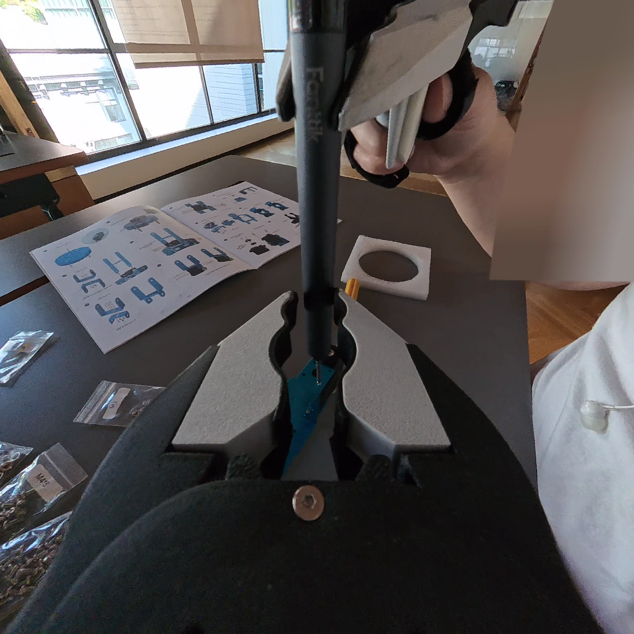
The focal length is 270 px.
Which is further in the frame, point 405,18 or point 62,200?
point 62,200

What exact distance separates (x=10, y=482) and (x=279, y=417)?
259 mm

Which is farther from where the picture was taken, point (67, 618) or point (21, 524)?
point (21, 524)

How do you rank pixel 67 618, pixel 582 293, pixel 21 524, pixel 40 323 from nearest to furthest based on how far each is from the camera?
pixel 67 618, pixel 21 524, pixel 40 323, pixel 582 293

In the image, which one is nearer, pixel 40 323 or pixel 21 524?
pixel 21 524

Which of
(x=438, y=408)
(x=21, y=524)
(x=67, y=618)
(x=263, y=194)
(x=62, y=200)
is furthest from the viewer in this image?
(x=62, y=200)

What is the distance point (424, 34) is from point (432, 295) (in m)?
0.306

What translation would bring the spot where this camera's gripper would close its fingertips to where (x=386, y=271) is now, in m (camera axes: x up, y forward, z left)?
(0.053, 0.242, -0.104)

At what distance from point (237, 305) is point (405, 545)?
0.317m

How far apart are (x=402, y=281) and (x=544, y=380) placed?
0.194 metres

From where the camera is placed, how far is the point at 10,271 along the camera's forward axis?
372 millimetres

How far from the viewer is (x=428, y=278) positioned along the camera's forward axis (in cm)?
36.2

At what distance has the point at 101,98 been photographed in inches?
110.69

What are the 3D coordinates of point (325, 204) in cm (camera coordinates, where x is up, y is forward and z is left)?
(4.5, 10.6, -0.3)

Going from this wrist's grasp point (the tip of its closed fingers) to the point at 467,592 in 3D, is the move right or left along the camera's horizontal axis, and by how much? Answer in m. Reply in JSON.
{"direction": "right", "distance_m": 0.023}

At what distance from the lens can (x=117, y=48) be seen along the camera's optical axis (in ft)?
9.007

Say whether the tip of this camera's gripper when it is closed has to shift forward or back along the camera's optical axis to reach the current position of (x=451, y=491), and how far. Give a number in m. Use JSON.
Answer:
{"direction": "back", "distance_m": 0.098}

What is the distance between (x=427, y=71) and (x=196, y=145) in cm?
440.4

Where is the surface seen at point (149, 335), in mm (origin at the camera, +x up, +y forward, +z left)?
(-21, 298, 188)

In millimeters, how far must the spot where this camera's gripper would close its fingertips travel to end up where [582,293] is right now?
2688

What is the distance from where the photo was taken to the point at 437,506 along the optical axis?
49 millimetres

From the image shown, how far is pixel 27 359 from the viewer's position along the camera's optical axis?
271mm

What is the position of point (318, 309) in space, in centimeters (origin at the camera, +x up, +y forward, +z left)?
(0.4, 14.2, -0.1)

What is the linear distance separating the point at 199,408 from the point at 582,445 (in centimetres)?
25.4

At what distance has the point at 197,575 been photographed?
1.65 inches

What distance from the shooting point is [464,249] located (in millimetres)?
444

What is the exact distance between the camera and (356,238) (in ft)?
1.502
